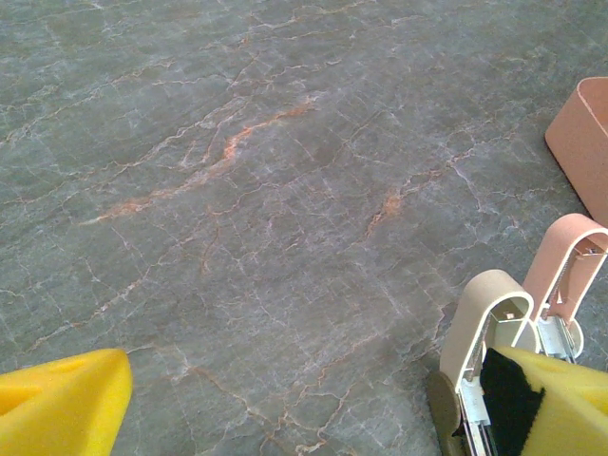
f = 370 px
Q: does the spot at 218,107 sit further than 600 millimeters away from the lens
True or false?
A: False.
Q: does the spot at 265,232 sit further than 300 millimeters away from the lens
True or false?
A: False.
Q: does the spot at 237,248 sit further than 290 millimeters away from the lens
True or false?
A: False.
